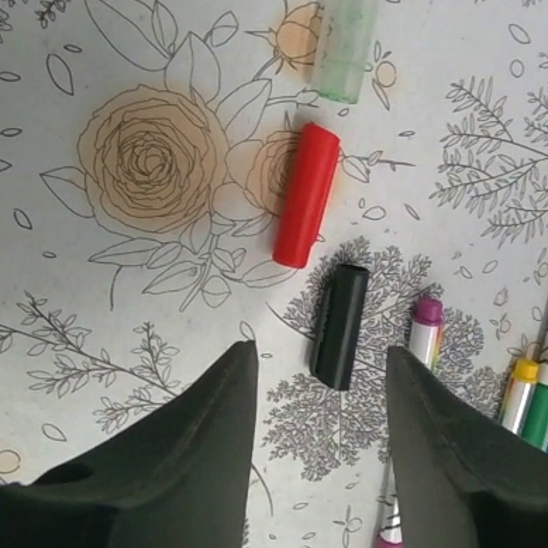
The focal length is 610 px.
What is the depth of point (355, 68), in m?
0.172
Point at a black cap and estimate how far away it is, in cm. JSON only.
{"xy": [340, 326], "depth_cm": 19.6}
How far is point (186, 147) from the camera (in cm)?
16.5
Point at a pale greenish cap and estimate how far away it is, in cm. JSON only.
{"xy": [347, 21], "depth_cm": 17.2}
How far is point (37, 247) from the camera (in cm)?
15.4
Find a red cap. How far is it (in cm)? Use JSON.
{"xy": [304, 220], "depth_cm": 17.8}
